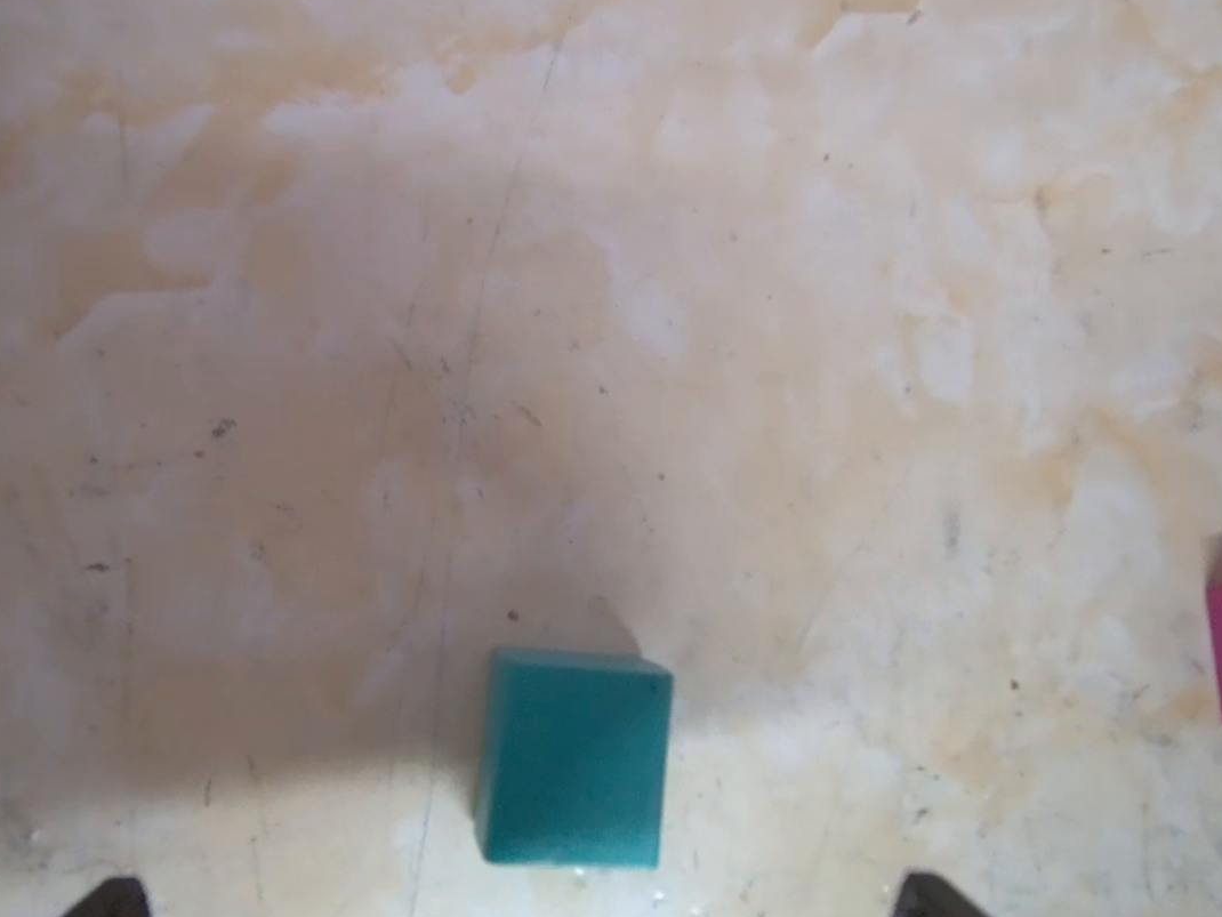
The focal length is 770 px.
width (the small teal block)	3.0 centimeters
